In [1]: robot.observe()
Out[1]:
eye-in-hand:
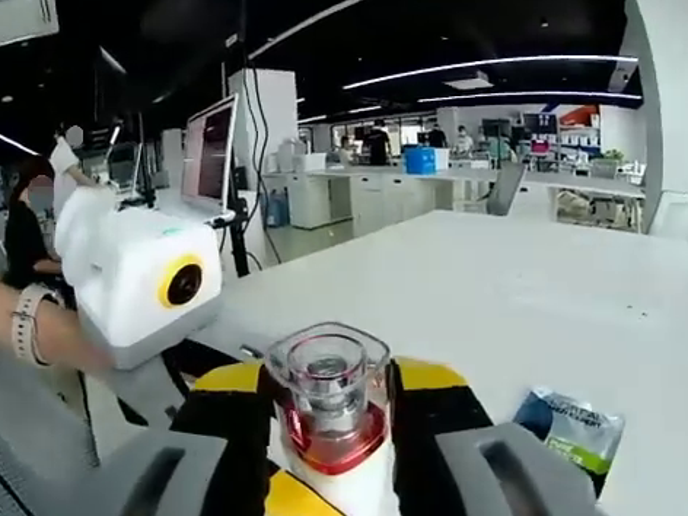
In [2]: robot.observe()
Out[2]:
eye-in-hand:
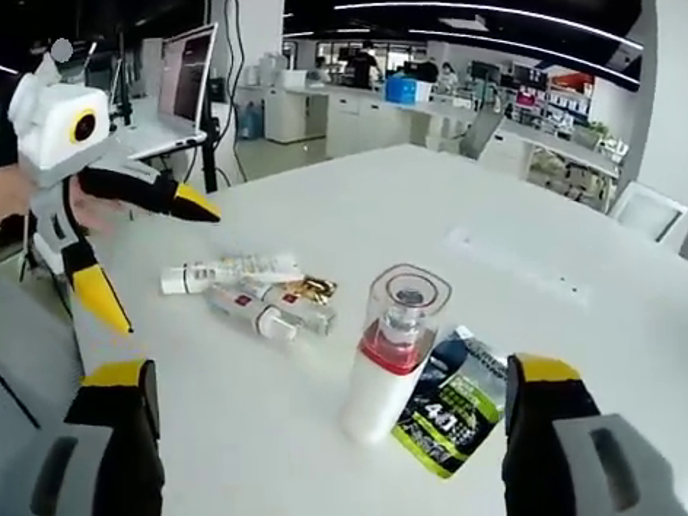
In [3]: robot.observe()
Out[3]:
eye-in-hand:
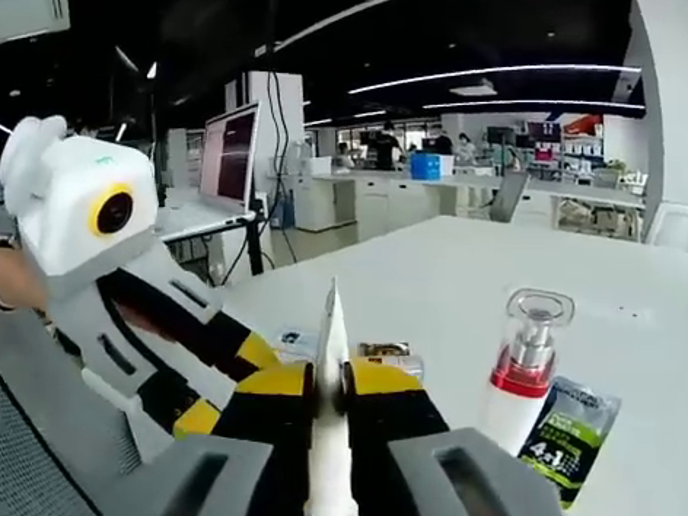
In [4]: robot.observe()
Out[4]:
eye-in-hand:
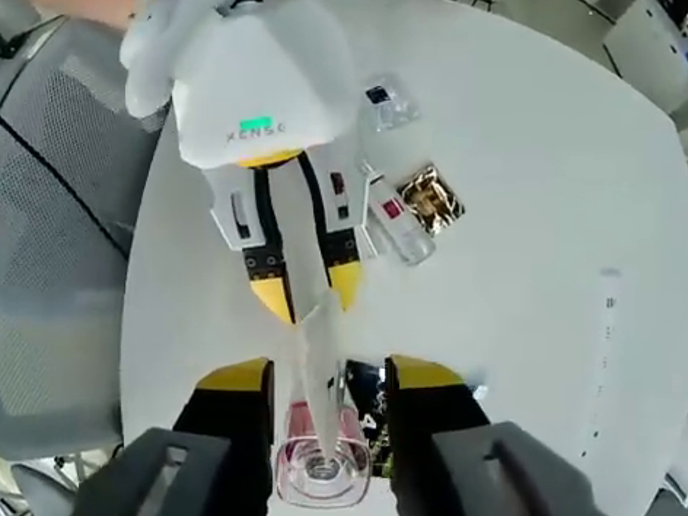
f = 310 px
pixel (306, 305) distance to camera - 0.27m
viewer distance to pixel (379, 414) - 0.26m
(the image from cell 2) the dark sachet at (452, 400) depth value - 0.27m
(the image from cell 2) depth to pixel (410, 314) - 0.15m
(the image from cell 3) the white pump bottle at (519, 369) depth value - 0.14m
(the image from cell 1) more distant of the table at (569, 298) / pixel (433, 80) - pixel (433, 80)
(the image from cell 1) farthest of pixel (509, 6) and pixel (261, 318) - pixel (509, 6)
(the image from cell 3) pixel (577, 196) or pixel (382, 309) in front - pixel (382, 309)
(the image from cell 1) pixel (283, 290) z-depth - 0.55m
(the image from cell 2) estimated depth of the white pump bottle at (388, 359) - 0.17m
